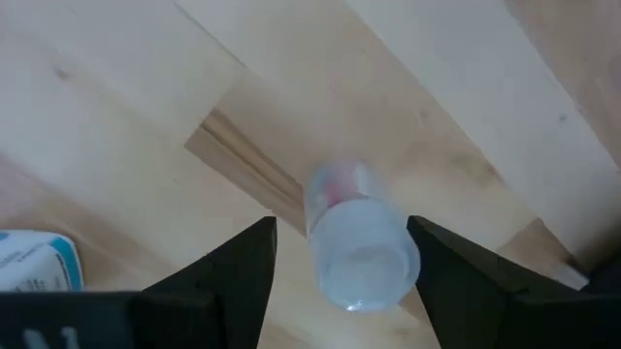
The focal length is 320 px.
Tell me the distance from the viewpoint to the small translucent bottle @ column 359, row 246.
The small translucent bottle @ column 359, row 246 sits about 3.1 in away.

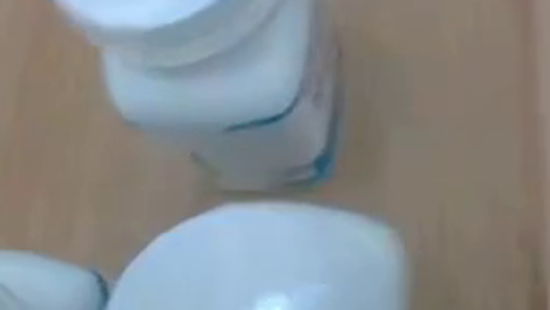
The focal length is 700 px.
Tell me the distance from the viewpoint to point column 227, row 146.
Point column 227, row 146 sits about 5.6 in away.

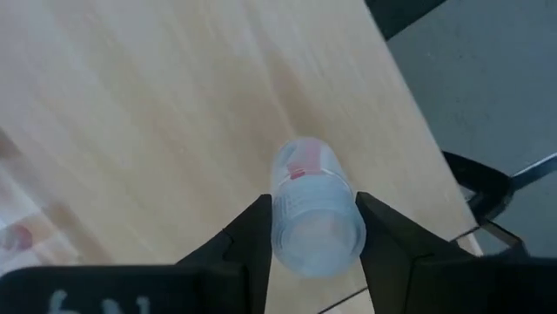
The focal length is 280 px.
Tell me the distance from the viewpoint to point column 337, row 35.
Point column 337, row 35 sits about 5.5 in away.

